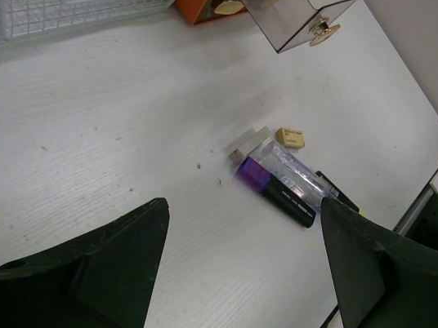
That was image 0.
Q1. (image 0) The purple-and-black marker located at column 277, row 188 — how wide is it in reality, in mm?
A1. 23 mm

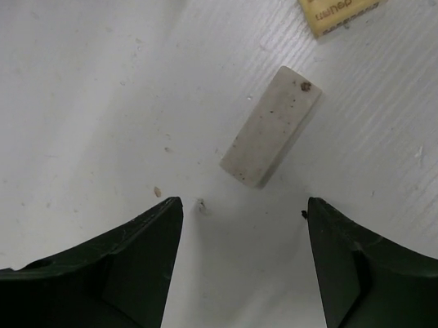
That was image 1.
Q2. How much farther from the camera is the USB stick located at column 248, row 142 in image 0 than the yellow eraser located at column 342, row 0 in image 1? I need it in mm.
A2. 218 mm

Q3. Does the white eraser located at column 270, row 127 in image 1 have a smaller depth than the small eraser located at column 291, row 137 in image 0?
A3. Yes

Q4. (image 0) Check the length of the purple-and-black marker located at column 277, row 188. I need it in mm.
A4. 106 mm

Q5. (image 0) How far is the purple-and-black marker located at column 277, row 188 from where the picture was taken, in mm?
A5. 344 mm

